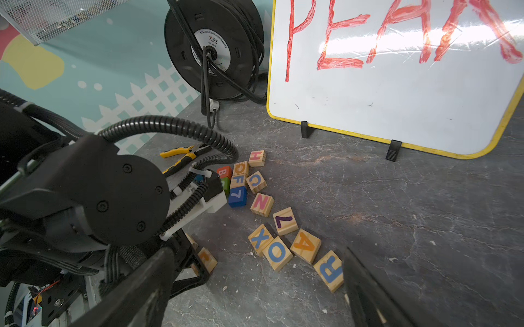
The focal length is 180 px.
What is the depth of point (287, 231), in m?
0.269
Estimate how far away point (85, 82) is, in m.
0.557
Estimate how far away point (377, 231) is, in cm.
23.5
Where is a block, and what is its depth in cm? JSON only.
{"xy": [305, 245], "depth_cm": 24.2}
